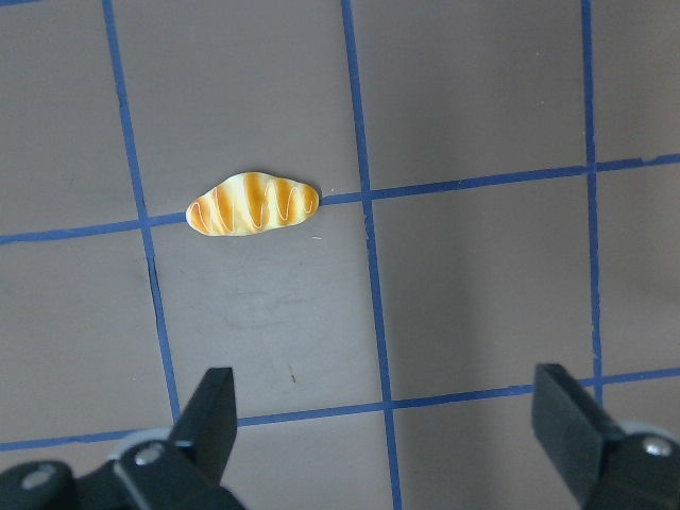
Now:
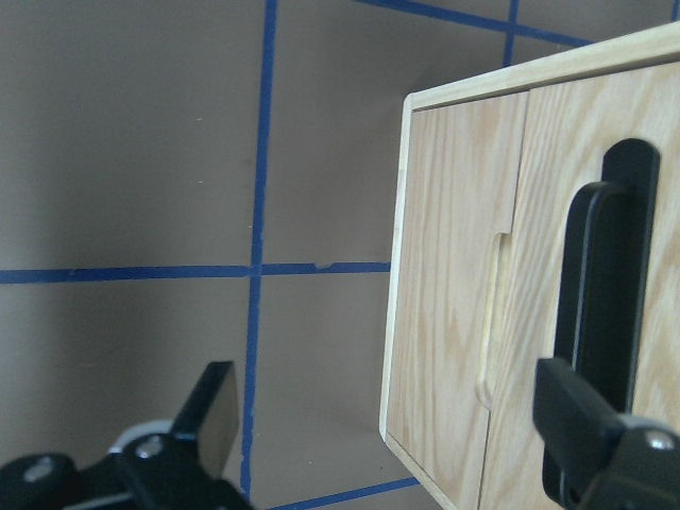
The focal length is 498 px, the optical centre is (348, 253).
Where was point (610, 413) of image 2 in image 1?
on the gripper
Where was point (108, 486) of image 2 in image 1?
on the gripper
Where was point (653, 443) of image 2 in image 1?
on the gripper
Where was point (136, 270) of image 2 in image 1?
[501, 177]
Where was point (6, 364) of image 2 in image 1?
[424, 253]
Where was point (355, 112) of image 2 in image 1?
[666, 19]
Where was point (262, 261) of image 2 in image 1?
[596, 160]
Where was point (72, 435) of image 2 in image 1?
[467, 304]
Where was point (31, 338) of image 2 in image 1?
[437, 233]
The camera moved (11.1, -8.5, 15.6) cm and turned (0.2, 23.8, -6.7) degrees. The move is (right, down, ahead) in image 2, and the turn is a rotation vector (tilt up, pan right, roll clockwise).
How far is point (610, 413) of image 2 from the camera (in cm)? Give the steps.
Same point in image 1: it moves with the camera, so can't triangulate
Estimated depth ≈ 11.4 cm
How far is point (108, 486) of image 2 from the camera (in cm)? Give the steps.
Same point in image 1: it moves with the camera, so can't triangulate
Estimated depth ≈ 9.5 cm
